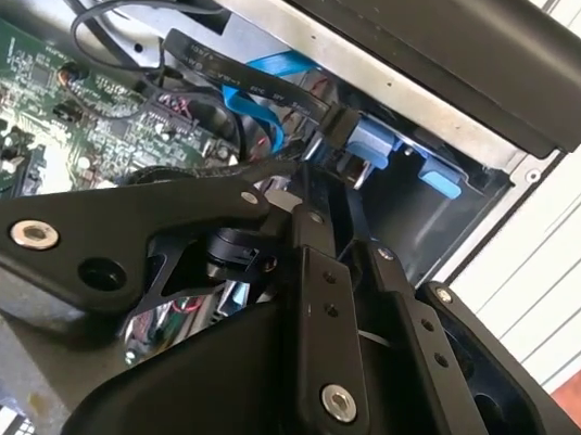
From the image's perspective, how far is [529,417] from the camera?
0.085 metres

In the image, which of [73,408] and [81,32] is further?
[81,32]

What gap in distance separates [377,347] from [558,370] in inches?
16.54

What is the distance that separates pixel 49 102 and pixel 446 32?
27.8 cm

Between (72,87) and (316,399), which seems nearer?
(316,399)

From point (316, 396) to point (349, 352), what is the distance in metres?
0.014

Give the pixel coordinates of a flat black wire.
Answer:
(247, 73)

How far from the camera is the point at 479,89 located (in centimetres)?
13.5

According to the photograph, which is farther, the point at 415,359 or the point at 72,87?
the point at 72,87

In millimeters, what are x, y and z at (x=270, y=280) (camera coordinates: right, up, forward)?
(-5, -16, 112)

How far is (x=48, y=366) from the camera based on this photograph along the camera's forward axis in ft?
0.214

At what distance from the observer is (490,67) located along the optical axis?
0.433 feet

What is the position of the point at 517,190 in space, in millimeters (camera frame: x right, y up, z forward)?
(82, 10, 151)

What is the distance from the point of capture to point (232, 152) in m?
0.309

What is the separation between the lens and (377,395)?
7.9 centimetres

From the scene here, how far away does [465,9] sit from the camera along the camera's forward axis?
5.00 inches

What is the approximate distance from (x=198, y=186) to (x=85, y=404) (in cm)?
5.7

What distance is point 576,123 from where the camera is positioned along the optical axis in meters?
0.137
